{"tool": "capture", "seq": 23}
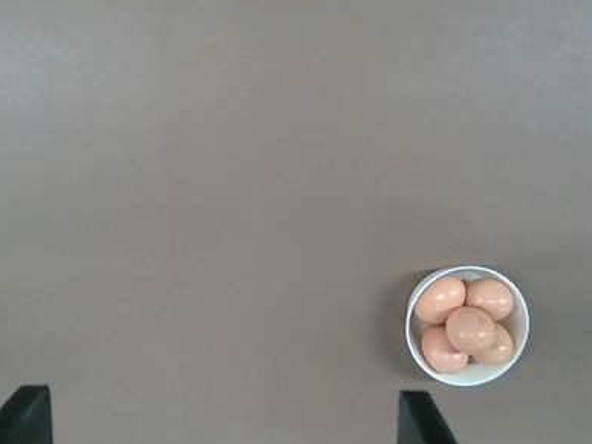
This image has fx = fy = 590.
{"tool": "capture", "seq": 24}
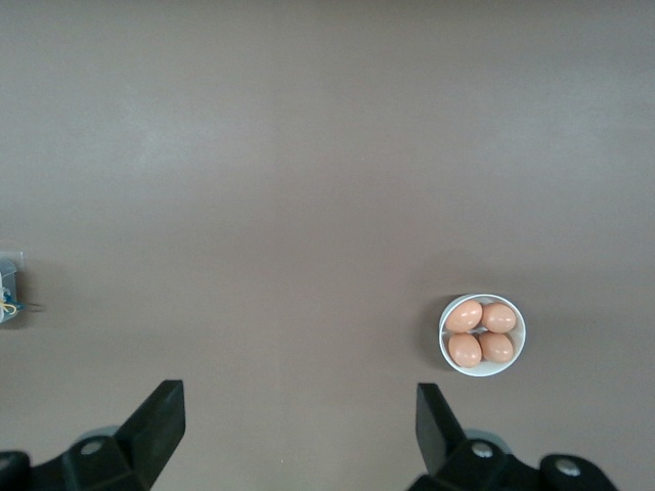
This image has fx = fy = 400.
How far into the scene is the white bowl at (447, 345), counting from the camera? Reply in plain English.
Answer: The white bowl at (447, 345) is at a depth of 0.570 metres.
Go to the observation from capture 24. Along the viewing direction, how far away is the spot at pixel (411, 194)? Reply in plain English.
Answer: The range from the camera to the spot at pixel (411, 194) is 0.560 metres.
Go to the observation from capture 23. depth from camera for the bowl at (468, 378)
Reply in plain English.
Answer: The z-distance from the camera to the bowl at (468, 378) is 0.594 metres.
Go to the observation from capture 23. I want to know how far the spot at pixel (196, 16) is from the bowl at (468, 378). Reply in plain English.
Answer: Going straight from the spot at pixel (196, 16) to the bowl at (468, 378) covers 0.444 metres.
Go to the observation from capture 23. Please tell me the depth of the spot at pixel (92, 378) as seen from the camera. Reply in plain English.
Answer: The z-distance from the camera to the spot at pixel (92, 378) is 0.624 metres.
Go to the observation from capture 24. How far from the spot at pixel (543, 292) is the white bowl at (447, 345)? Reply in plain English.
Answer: As the crow flies, the white bowl at (447, 345) to the spot at pixel (543, 292) is 0.162 metres.
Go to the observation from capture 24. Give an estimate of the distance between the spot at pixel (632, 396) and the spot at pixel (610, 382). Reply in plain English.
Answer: A straight line from the spot at pixel (632, 396) to the spot at pixel (610, 382) would be 0.042 metres long.
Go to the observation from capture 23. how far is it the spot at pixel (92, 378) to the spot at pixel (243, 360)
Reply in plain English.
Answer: The spot at pixel (243, 360) lies at a distance from the spot at pixel (92, 378) of about 0.161 metres.
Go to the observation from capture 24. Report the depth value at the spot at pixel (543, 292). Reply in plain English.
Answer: The camera is separated from the spot at pixel (543, 292) by 0.576 metres.
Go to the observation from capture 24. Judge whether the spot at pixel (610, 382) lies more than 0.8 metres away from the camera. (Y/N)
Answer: N
